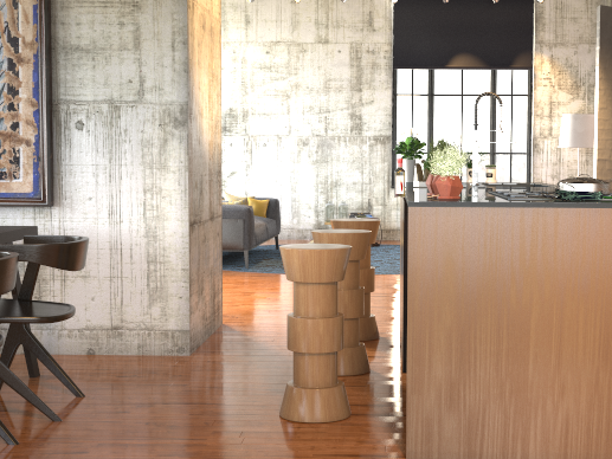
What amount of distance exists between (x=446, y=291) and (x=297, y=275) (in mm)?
1072

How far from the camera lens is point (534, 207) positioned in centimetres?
495

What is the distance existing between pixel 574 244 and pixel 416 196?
38.4 inches

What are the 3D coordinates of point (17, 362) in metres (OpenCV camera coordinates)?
(-2.05, 0.95, 7.60)

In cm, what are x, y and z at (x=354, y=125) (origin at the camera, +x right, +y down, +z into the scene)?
(87, -185, 1873)

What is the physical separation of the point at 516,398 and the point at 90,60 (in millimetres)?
4262

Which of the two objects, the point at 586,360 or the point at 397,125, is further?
the point at 397,125

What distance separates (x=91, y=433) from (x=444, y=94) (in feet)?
45.8

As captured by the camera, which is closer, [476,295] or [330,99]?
[476,295]

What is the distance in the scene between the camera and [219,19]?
906cm

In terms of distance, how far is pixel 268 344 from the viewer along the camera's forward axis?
27.1ft

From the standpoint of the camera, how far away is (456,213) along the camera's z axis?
4.98 metres

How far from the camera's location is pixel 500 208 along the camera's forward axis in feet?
16.3

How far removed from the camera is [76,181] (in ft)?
25.6

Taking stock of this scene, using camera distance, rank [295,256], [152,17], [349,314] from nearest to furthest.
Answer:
[295,256]
[349,314]
[152,17]

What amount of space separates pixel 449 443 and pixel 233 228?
357 inches

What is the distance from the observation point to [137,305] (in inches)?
308

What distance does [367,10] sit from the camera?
1857 cm

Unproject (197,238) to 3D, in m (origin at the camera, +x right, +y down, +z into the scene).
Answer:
(-0.83, 0.07, 8.08)

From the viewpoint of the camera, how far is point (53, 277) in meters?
7.86

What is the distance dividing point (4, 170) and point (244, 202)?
6.60m

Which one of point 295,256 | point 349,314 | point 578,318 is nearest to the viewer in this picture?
point 578,318
